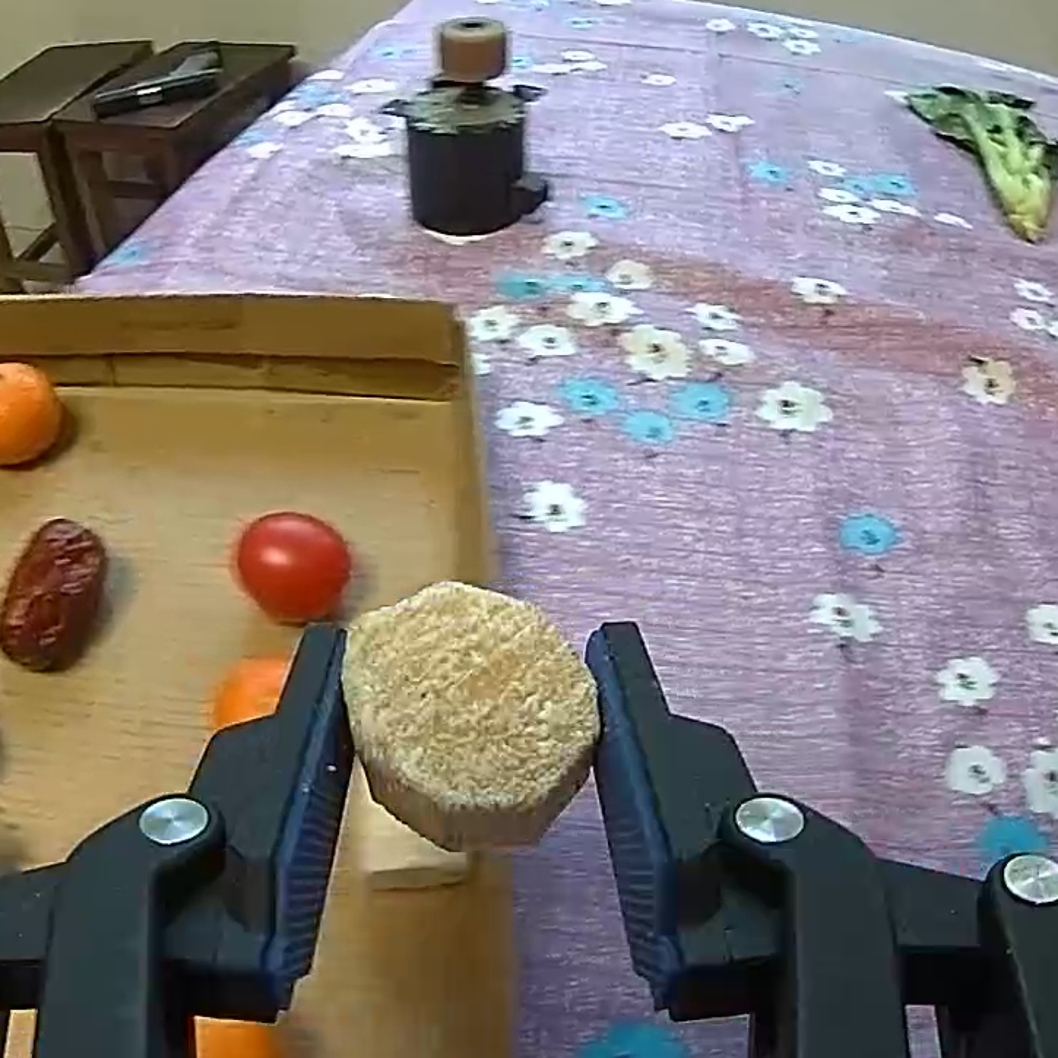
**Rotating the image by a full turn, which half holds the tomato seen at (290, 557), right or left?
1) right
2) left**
2)

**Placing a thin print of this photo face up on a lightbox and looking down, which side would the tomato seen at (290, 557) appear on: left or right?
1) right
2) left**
2)

